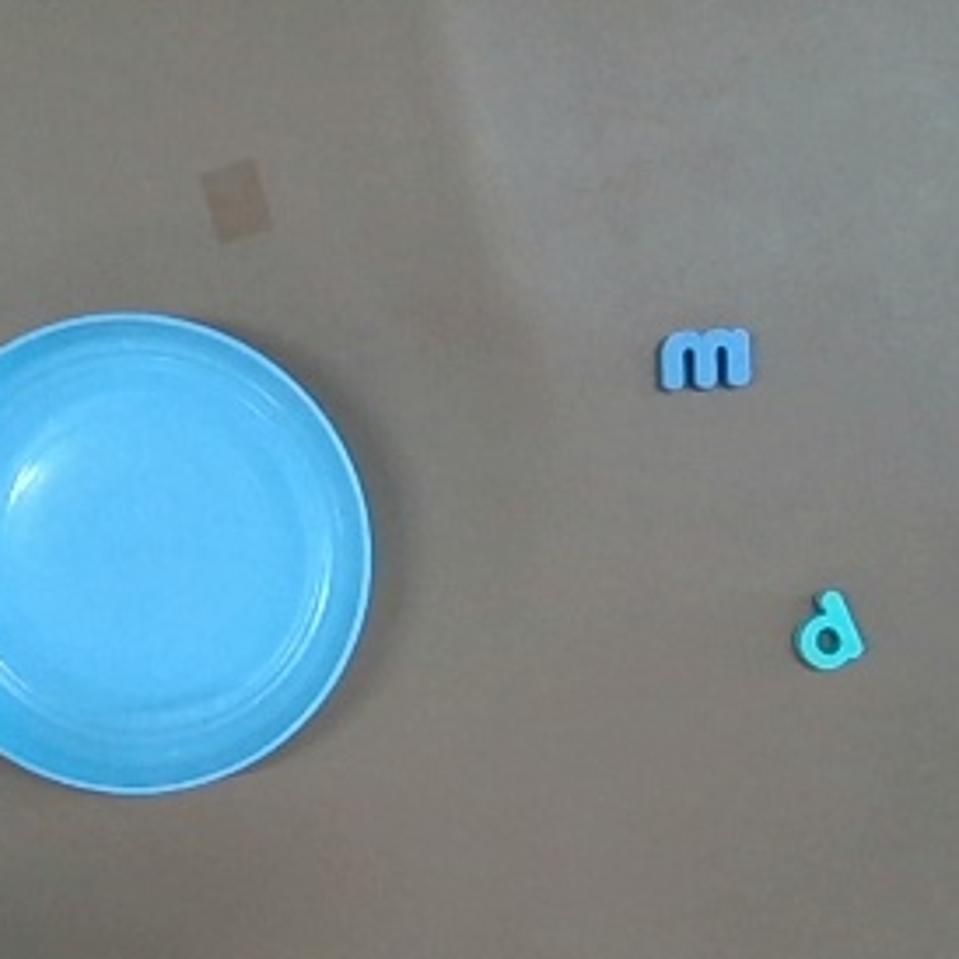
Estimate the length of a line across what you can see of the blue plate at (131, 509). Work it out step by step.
Real span ≈ 19.7 cm
Edges: (129, 316), (129, 792)
Span in pixels = 792 - 316 = 476 px
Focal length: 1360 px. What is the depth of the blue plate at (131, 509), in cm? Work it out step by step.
Distance from the camera = focal length * real span / span in pixels = 1360 * 19.7 / 476 = 56.3 cm
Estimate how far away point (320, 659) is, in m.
0.570
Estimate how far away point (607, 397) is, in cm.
57.2
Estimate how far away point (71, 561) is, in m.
0.574
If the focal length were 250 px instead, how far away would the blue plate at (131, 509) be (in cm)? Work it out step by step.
Distance from the camera = focal length * real span / span in pixels = 250 * 19.7 / 476 = 10.3 cm
